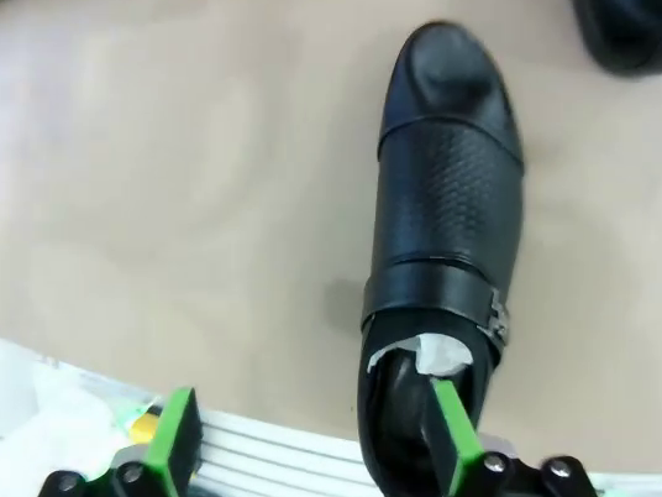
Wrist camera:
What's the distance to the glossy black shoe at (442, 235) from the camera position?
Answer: 21.0 centimeters.
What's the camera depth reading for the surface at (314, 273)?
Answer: 30.2 centimeters.
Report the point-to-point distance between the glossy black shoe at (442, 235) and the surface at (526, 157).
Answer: 9.5 centimeters.
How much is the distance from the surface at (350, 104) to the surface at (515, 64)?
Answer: 10.8 centimeters.
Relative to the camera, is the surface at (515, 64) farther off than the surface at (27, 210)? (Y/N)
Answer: N.
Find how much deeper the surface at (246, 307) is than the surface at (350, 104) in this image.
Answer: 4.5 centimeters.
